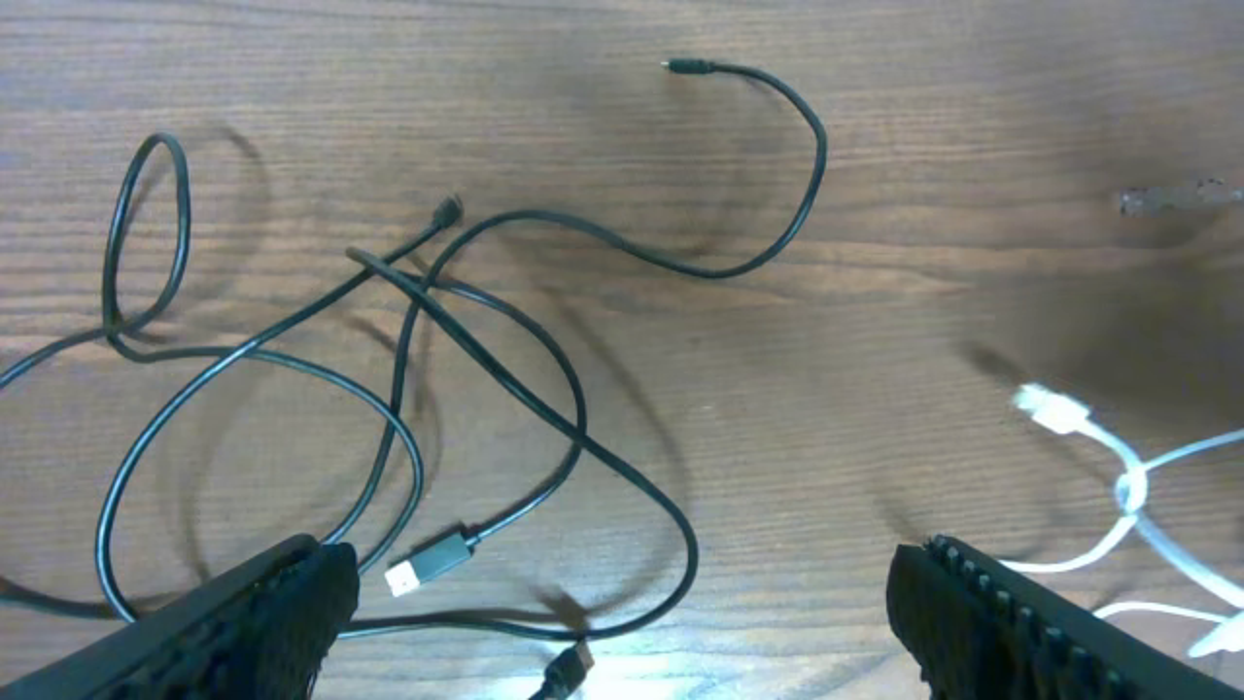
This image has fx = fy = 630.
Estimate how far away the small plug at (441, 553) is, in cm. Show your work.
True size ≈ 4.3 cm
Edge pixels: (388, 582), (471, 538)
Size in pixels = √((471 - 388)² + (582 - 538)²) = 94 px
Distance = focal length · true size / size in pixels = 630 · 4.3 / 94 = 28.8 cm
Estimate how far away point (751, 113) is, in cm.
36.6
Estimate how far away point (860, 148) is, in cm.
36.5
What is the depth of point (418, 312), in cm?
32.8
